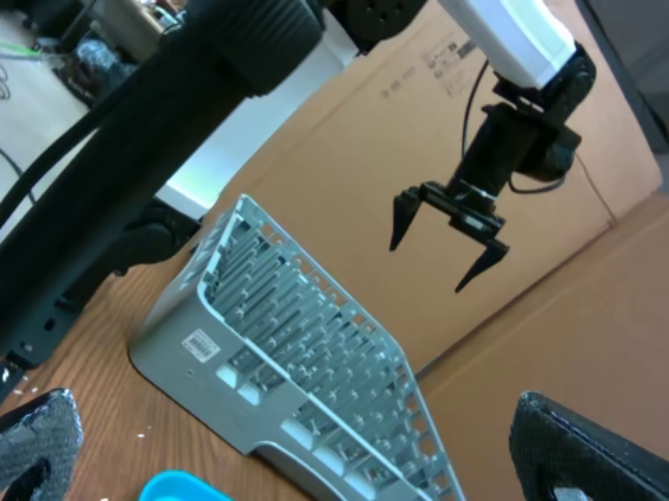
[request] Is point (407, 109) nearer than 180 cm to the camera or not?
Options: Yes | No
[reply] Yes
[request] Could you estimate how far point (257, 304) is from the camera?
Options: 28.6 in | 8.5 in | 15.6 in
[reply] 28.6 in
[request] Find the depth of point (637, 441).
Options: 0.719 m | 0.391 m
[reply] 0.719 m
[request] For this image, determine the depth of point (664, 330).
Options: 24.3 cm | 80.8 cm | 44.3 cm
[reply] 80.8 cm
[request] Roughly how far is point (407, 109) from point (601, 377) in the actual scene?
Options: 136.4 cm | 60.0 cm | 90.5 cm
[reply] 60.0 cm
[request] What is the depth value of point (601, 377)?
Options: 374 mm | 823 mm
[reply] 823 mm
